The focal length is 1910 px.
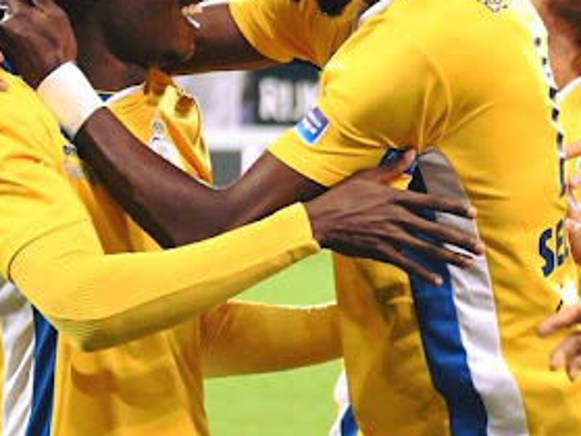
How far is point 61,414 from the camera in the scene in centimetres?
331

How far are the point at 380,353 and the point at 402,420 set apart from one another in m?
0.12

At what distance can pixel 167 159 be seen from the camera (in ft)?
10.9

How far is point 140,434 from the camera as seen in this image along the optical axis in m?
3.33

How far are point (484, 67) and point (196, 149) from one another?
85 centimetres

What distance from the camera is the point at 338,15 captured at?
355cm

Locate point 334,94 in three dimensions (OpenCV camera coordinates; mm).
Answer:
(70, -196, 3039)

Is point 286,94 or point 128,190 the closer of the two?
point 128,190

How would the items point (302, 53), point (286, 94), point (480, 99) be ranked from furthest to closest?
point (286, 94), point (302, 53), point (480, 99)

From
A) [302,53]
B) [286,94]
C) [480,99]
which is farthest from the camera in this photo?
[286,94]

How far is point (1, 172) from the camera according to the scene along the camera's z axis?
3.21 m

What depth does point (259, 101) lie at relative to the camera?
2537 cm

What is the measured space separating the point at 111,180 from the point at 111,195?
64 mm

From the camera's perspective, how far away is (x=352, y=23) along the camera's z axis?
380 cm

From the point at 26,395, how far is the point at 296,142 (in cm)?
66

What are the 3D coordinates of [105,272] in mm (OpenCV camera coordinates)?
(-293, 86, 3066)

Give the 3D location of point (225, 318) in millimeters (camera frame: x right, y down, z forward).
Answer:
(-125, 195, 3754)

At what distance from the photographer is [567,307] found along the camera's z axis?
299 cm

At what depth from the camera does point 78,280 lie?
121 inches

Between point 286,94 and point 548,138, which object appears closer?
point 548,138

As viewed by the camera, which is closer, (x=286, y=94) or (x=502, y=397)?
(x=502, y=397)

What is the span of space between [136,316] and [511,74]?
0.72 meters

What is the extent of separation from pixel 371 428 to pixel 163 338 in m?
0.42
